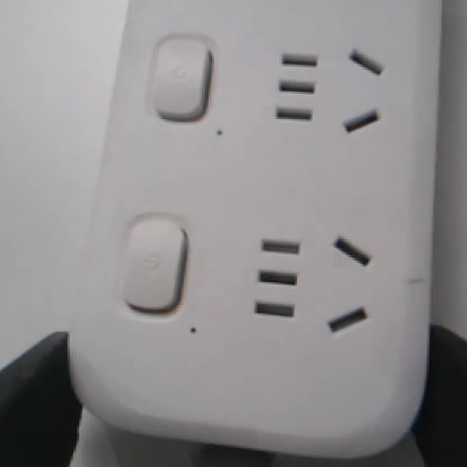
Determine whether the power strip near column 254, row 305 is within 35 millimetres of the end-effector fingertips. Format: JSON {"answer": true}
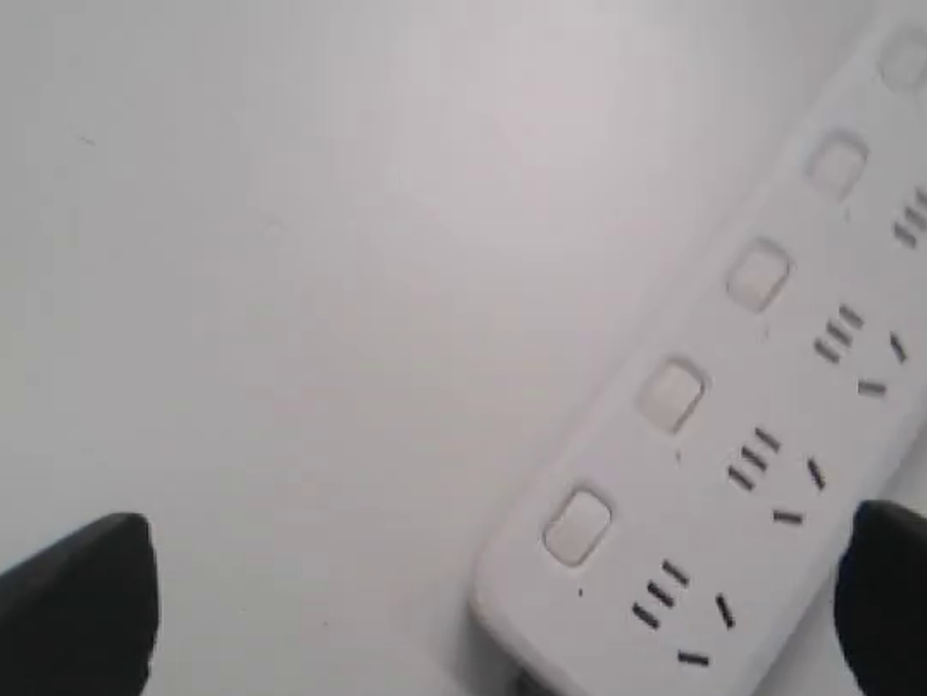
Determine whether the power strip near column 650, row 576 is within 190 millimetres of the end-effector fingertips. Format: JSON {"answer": true}
